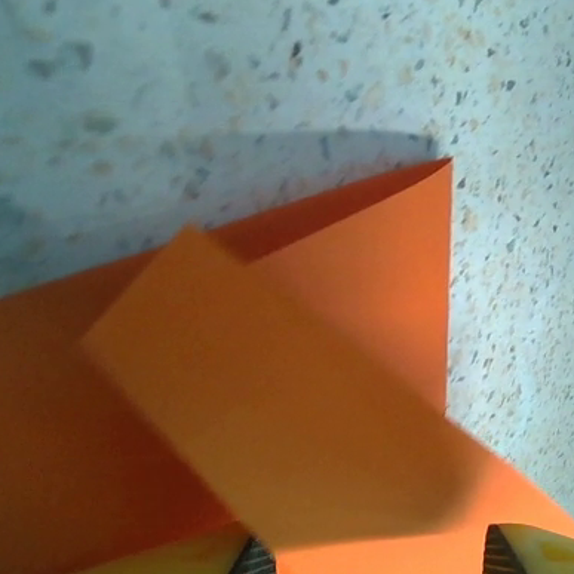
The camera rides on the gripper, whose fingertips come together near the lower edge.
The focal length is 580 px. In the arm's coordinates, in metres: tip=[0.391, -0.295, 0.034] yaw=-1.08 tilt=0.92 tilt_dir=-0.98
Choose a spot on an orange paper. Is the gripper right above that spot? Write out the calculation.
Orange paper: at (15, 444)
Spot straight below the gripper: (286, 499)
Error right in the image ≈ -0.039 m
Error up in the image ≈ 0.032 m
Image right, in the arm's axes = (cos(yaw), sin(yaw)) = (cos(-1.08), sin(-1.08)) = (0.471, -0.882)
Image up, in the arm's axes = (-sin(yaw), cos(yaw)) = (0.882, 0.471)
Move = error right × image right + error up × image up = -0.039 × (0.471, -0.882) + 0.032 × (0.882, 0.471) = (0.010, 0.049) m
Target = tip + move = (0.391, -0.295) + (0.010, 0.049) = (0.401, -0.246) m
Distance to move = √(0.010² + 0.049²) = 0.050 m
Lined up (within 0.02 m)? 0.050 ≥ 0.02, so no
